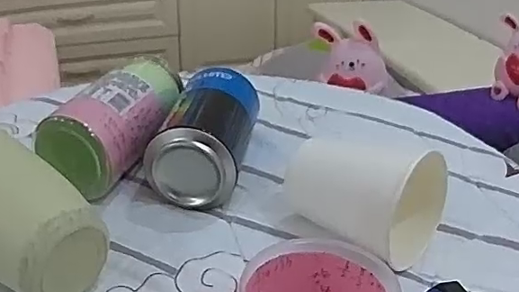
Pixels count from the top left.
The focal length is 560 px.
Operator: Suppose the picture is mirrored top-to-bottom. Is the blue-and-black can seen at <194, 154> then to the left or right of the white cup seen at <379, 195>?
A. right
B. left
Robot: B. left
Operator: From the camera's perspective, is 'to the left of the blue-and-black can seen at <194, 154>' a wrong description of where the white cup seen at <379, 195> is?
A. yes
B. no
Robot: A. yes
